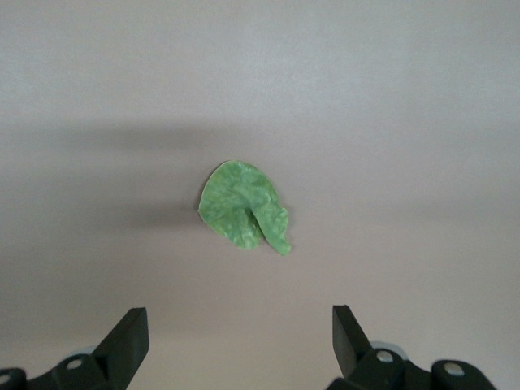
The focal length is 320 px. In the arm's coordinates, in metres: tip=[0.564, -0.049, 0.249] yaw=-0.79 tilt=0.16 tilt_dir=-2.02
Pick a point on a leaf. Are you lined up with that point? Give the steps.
Leaf: pixel (239, 206)
Going straight down, the gripper lands at: (240, 193)
Offset right in the image: about -0.002 m
Offset up in the image: about -0.018 m
Image right, in the arm's axes = (cos(yaw), sin(yaw)) = (cos(-0.79), sin(-0.79)) = (0.704, -0.710)
Image up, in the arm's axes = (-sin(yaw), cos(yaw)) = (0.710, 0.704)
Move = offset right * image right + offset up * image up = -0.002 * (0.704, -0.710) + (-0.018) * (0.710, 0.704) = (-0.014, -0.011) m
New position = tip + move = (0.564, -0.049) + (-0.014, -0.011) = (0.550, -0.060) m
Length of the move = sqrt((-0.014)^2 + (-0.011)^2) = 0.018 m
Lined up (within 0.02 m)? 0.018 < 0.02, so yes
